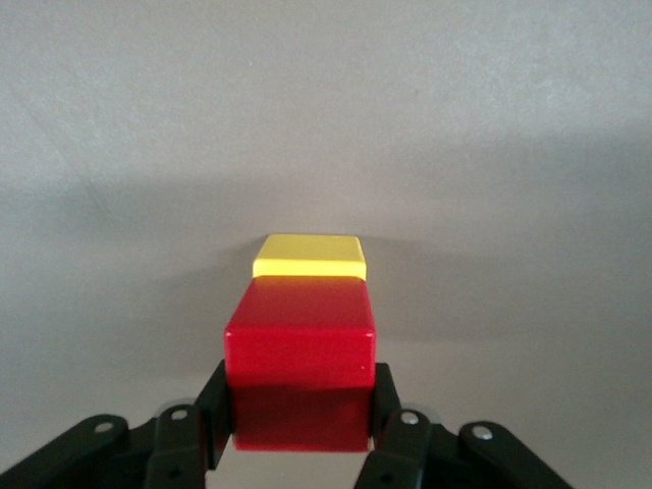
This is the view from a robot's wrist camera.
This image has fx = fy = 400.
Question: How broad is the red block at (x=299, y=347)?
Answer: around 0.050 meters

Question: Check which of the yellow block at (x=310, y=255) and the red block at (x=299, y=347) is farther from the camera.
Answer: the yellow block

